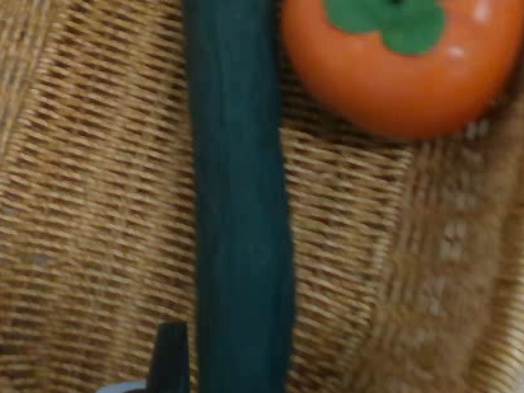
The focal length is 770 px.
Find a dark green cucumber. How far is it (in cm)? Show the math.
Position in the image: (246, 276)
Opposite edges: (197, 193), (285, 190)
Span in the image = sqrt((285 - 197)**2 + (193 - 190)**2) = 88 px
True span ~ 3.3 cm
Distance = focal length * true span / span in the image = 770 * 3.3 / 88 = 28.9 cm
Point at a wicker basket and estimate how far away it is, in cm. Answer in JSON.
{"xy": [8, 200], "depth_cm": 33.4}
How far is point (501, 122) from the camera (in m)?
0.282
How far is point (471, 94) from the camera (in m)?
0.276
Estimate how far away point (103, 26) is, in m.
0.352
